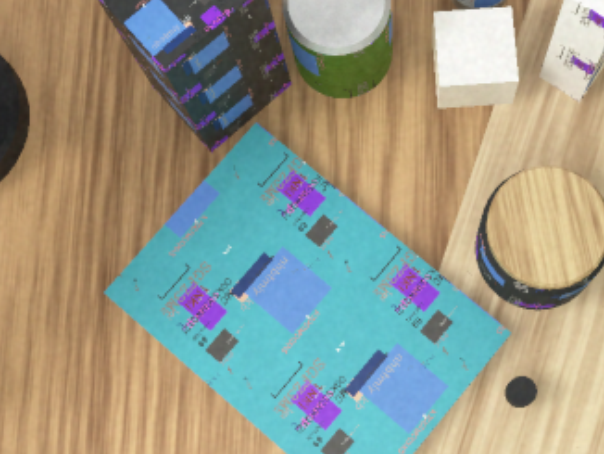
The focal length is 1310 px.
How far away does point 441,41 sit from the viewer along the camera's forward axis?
92.7 centimetres

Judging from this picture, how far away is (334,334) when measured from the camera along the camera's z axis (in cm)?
93.7

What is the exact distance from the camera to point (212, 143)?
96.5cm

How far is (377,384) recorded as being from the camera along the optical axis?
0.927 metres

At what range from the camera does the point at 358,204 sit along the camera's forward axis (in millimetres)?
966

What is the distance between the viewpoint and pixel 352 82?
94.2 centimetres

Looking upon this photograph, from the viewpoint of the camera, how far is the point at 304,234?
952mm

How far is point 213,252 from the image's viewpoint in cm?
95.5

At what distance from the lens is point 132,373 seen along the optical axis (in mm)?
955
